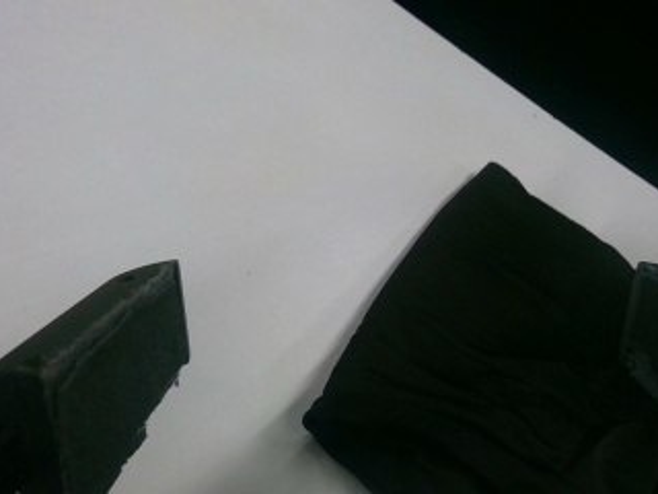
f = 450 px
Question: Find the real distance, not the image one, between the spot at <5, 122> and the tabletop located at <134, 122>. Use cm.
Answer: 5.0 centimetres

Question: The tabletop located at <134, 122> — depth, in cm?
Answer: 22.4 centimetres

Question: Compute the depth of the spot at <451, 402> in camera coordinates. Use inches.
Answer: 6.5 inches

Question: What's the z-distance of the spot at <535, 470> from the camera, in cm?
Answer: 15.6 centimetres

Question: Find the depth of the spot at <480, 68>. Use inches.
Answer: 17.7 inches

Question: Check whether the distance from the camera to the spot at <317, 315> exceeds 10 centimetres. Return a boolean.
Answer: true

